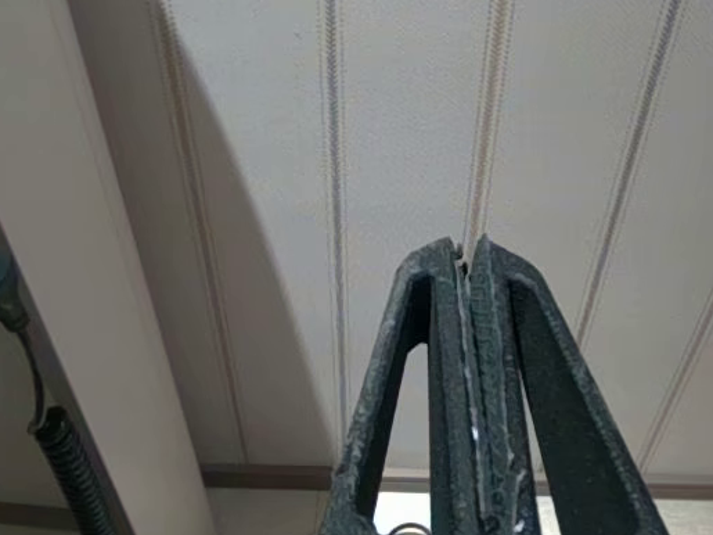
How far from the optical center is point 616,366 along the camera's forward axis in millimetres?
886

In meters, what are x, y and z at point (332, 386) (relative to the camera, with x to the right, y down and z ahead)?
(-0.027, 0.130, 0.983)

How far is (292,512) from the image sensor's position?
1.134m

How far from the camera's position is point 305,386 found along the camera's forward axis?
3.243 feet

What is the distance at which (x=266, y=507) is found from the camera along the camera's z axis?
1139mm

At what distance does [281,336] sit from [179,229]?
0.563 ft

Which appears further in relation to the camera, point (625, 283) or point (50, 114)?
point (625, 283)

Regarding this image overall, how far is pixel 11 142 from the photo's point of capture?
0.510 metres

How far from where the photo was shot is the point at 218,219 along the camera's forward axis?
0.808m

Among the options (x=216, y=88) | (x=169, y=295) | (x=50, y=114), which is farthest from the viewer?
(x=169, y=295)

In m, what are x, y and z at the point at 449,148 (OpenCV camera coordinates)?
(0.073, -0.095, 0.717)

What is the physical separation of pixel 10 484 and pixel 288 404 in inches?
15.11

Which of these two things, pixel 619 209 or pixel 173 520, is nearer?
pixel 619 209

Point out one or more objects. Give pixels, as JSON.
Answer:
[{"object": "black coiled cable", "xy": [92, 509]}]

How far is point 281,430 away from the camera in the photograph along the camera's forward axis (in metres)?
1.064

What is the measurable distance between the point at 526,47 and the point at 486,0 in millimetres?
46

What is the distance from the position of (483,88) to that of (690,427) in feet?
1.594

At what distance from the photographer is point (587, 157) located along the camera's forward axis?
698mm
